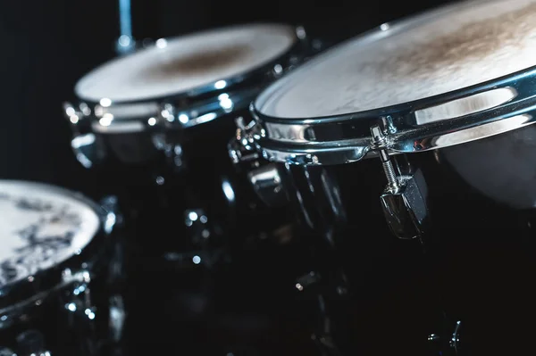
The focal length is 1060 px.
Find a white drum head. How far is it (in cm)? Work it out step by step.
Pixel: (186, 63)
Opposite edges: (75, 92), (295, 35)
Size in the image = √((295 - 75)² + (92 - 35)²) = 227 px
Actual size ≈ 26.7 cm
Depth = focal length · actual size / size in the image = 1060 · 26.7 / 227 = 124.7 cm
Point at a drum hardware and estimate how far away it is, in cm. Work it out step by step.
Pixel: (400, 192)
Opposite edges: (378, 125), (415, 237)
Size in the image = √((415 - 378)² + (237 - 125)²) = 118 px
Actual size ≈ 9.1 cm
Depth = focal length · actual size / size in the image = 1060 · 9.1 / 118 = 81.7 cm
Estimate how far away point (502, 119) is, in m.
0.79
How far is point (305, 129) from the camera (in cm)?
85.8
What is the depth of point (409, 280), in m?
0.88
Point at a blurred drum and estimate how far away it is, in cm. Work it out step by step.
Pixel: (181, 131)
Opposite edges: (144, 251), (226, 28)
Size in the image = √((226 - 144)² + (251 - 28)²) = 238 px
Actual size ≈ 26.0 cm
Depth = focal length · actual size / size in the image = 1060 · 26.0 / 238 = 115.8 cm
